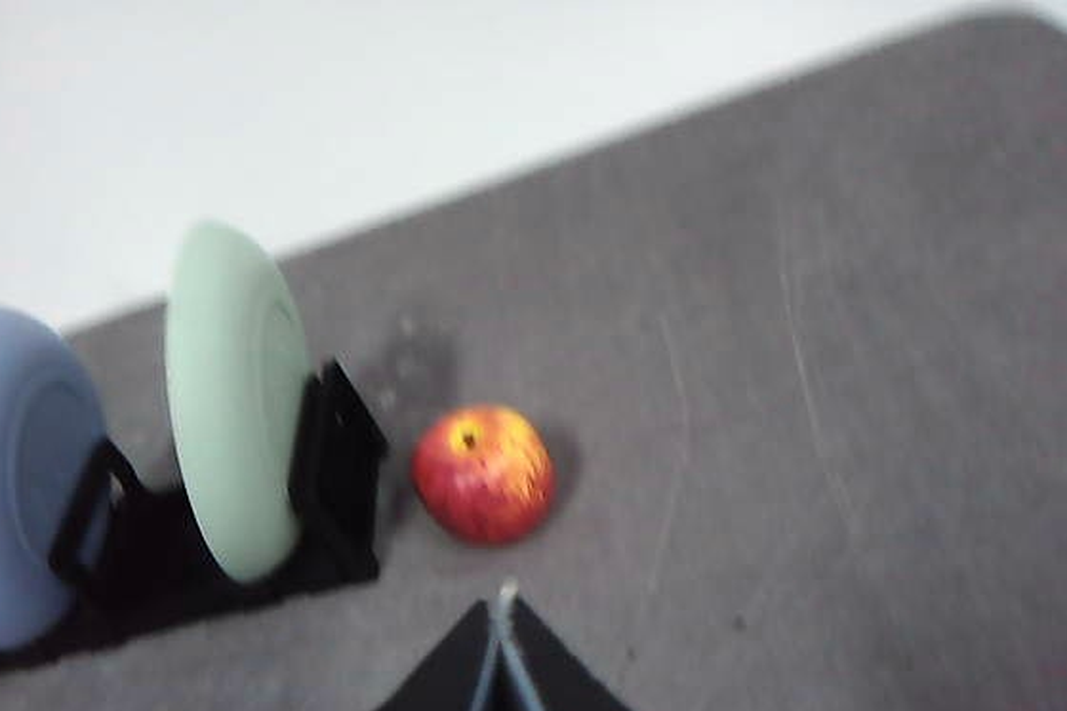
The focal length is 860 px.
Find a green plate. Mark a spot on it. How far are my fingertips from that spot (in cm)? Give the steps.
Where the fingertips would meet: at (502, 620), depth ≈ 13.4 cm
Green plate: at (241, 370), depth ≈ 39.7 cm
Forward = object depth - fingertip depth = 39.7 - 13.4 = 26.3 cm
Right of the fingertips ≈ -12.1 cm
Down from the fingertips ≈ -6.5 cm
Distance = √(forward² + right² + down²) = √(26.3² + (-12.1)² + (-6.5)²) = 29.7 cm
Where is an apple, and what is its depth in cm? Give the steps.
Pixel: (481, 466)
Opposite edges: (453, 413), (516, 539)
Apparent size = √((516 - 453)² + (539 - 413)²) = 141 px
Physical size ≈ 7.7 cm
Depth = focal length · physical size / apparent size = 860 · 7.7 / 141 = 47.0 cm
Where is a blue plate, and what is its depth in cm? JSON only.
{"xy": [6, 418], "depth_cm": 45.5}
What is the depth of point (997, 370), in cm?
44.8
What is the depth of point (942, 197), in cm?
55.4
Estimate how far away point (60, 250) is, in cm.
80.5
